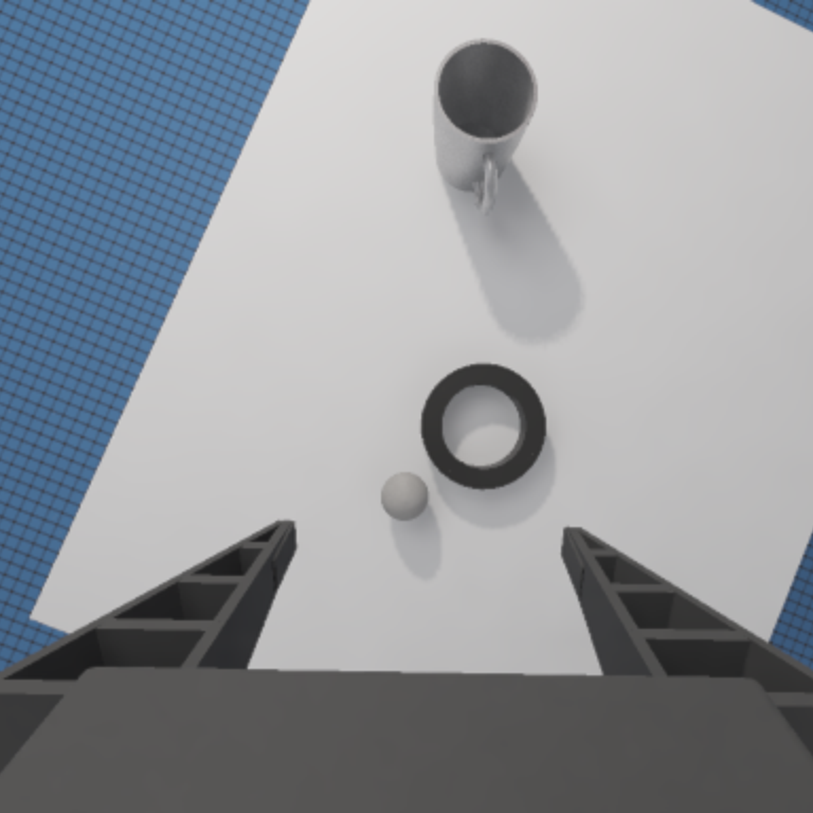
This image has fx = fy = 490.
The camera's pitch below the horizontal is 89 deg.
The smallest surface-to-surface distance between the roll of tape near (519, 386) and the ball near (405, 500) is 0.017 m.
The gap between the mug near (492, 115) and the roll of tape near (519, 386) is 0.128 m.
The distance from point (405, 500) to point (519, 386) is 0.143 m.
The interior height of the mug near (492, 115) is 0.093 m.
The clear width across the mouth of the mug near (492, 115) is 0.073 m.
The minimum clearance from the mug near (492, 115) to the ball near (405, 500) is 0.234 m.
